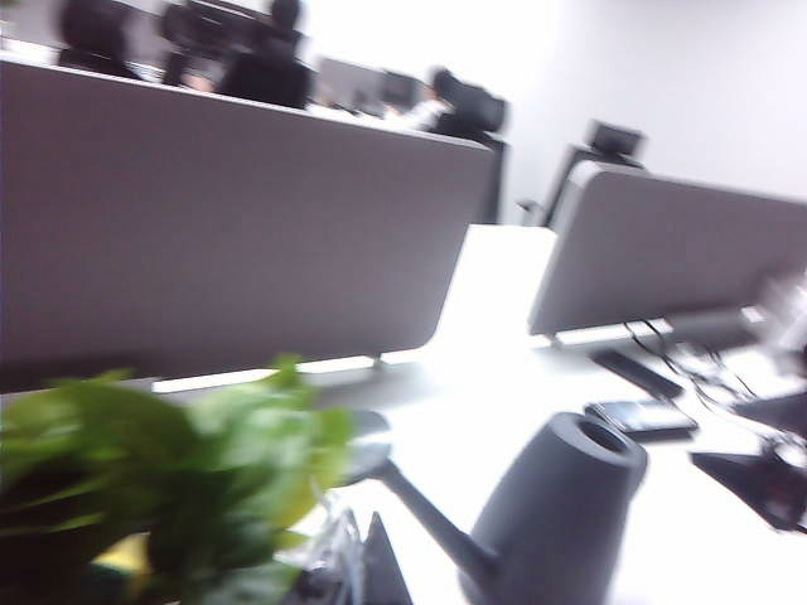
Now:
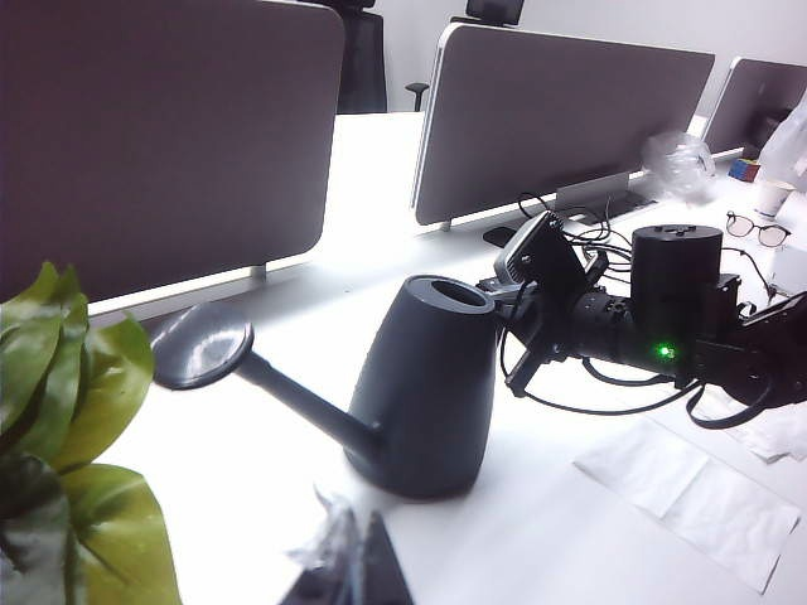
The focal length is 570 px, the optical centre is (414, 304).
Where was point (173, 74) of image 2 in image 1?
[343, 189]
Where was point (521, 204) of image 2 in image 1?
[628, 326]
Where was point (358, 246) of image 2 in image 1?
[468, 351]
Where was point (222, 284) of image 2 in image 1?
[338, 371]
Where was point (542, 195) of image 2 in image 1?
[650, 319]
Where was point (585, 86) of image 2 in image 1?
[707, 224]
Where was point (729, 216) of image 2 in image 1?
out of view
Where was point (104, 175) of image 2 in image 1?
[271, 266]
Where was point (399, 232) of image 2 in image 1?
[511, 340]
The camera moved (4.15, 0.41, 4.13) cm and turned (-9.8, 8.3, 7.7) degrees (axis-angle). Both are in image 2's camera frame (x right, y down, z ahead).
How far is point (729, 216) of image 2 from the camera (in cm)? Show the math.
Same point in image 1: out of view, so can't triangulate
Depth ≈ 146.7 cm
